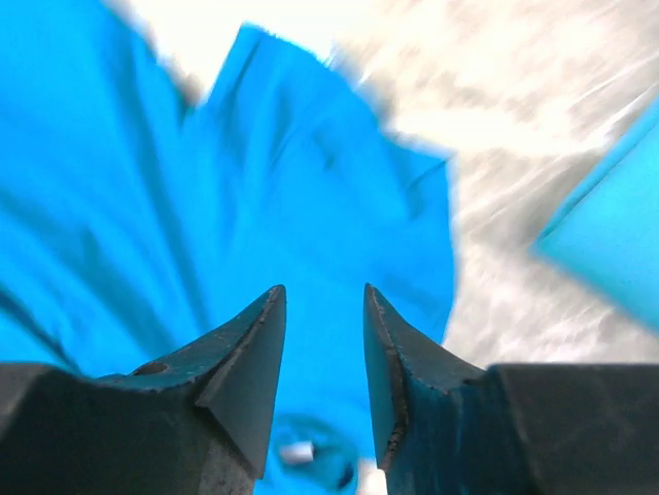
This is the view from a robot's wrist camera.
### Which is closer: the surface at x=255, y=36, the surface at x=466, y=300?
the surface at x=255, y=36

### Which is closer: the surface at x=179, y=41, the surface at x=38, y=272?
the surface at x=179, y=41

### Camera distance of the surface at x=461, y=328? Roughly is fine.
29 cm

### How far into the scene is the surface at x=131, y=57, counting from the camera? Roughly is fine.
25 cm

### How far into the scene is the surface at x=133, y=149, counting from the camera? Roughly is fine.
27 cm

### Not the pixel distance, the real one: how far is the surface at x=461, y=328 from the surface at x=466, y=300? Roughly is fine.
2 cm

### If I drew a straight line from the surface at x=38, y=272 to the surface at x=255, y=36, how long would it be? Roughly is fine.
25 cm

